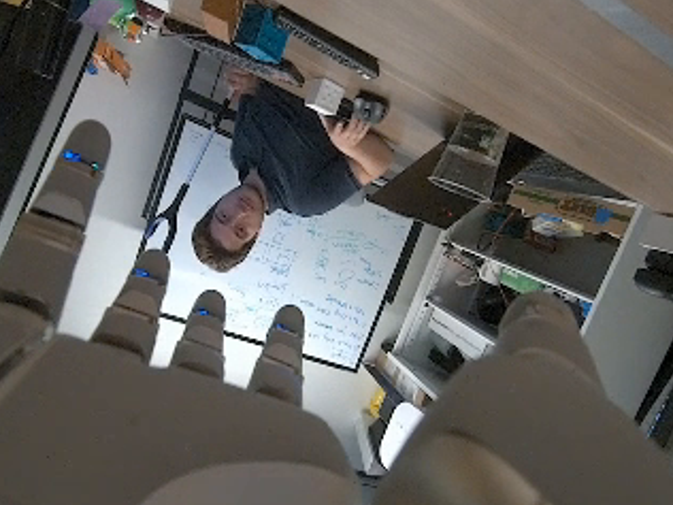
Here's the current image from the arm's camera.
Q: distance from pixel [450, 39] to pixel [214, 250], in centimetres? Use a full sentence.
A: The distance of pixel [450, 39] from pixel [214, 250] is about 107.5 centimetres.
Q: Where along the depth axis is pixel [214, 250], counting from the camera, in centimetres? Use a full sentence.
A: Seen from the camera, pixel [214, 250] lies at a depth of 136.5 centimetres.
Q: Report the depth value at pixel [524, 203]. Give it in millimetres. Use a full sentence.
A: In camera coordinates, pixel [524, 203] has a depth of 2013 millimetres.
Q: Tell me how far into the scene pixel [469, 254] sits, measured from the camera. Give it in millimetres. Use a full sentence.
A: Relative to the camera, pixel [469, 254] sits at a depth of 2429 millimetres.
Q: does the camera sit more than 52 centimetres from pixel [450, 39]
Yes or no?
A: no
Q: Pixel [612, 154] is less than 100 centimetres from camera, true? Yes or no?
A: yes
